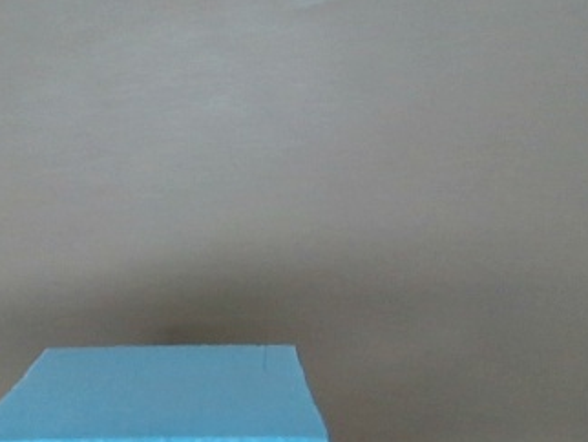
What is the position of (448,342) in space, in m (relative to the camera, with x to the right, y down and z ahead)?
(0.055, 0.044, 0.265)

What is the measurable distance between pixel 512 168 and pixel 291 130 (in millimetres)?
80

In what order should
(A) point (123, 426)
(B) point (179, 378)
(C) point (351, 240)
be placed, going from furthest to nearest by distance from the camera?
(C) point (351, 240)
(B) point (179, 378)
(A) point (123, 426)

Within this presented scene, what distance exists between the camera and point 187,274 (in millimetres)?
250

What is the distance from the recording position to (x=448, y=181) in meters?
0.26

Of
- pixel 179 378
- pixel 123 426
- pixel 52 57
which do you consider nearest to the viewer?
pixel 123 426

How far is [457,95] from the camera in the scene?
0.26m

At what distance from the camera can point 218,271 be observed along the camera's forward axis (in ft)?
0.82

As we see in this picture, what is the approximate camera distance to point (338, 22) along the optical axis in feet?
0.82

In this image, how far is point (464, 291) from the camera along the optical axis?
0.26m

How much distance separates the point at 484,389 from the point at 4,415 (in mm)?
194

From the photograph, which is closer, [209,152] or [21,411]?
[21,411]

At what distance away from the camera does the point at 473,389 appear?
10.56 inches

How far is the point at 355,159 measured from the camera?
0.835 ft

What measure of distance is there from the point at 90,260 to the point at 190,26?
0.09 metres

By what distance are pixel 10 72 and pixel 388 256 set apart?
14.8 cm

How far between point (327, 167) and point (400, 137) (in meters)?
0.03

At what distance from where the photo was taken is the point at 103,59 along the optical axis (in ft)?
0.79

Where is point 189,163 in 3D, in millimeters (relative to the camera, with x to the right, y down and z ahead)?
(-37, -20, 247)

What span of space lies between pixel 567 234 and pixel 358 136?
0.08 meters

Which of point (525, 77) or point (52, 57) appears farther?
point (525, 77)

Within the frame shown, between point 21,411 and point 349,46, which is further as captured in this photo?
point 349,46

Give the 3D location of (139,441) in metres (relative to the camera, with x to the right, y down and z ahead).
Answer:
(-0.025, 0.036, 0.111)
